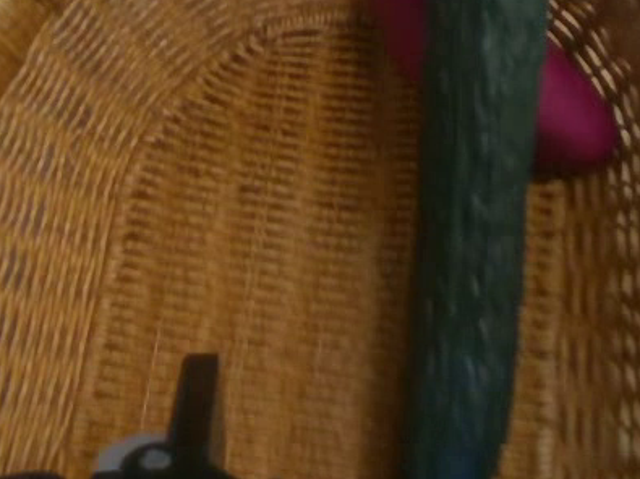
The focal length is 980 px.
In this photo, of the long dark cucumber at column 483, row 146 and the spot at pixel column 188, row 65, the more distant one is the spot at pixel column 188, row 65.
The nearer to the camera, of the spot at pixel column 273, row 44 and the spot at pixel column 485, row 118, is the spot at pixel column 485, row 118.
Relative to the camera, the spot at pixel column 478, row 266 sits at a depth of 11 inches.
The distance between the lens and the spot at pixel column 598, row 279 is 13 inches.
